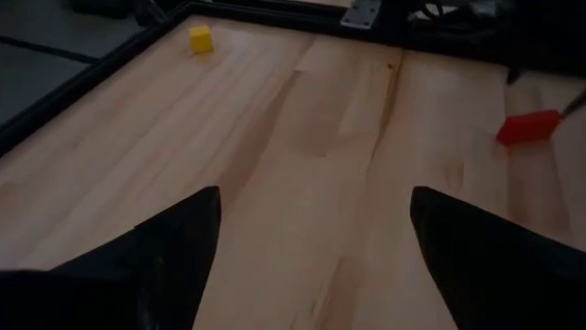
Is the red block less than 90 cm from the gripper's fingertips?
Yes.

